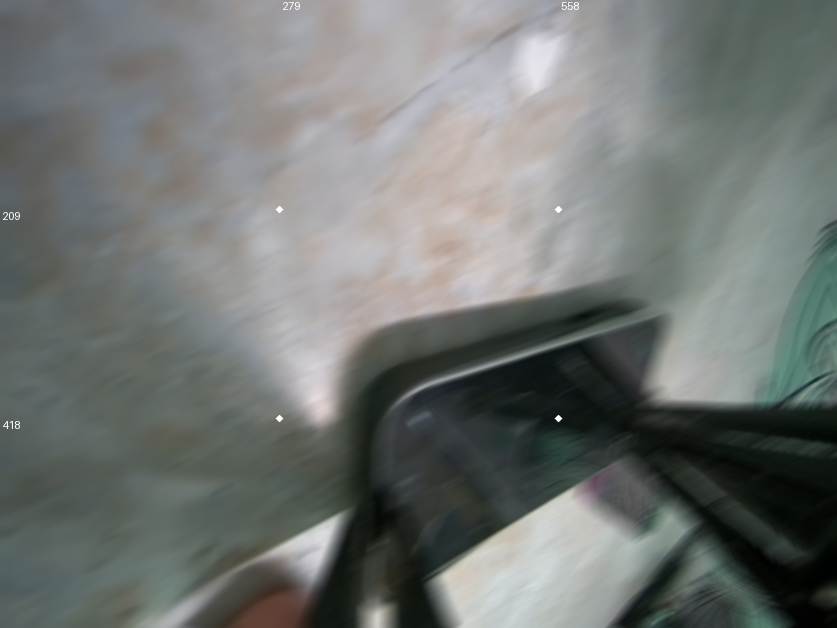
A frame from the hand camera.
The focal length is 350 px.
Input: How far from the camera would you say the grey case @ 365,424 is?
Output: Around 0.091 metres.
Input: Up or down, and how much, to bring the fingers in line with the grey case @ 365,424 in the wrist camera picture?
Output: Up 0.025 metres.
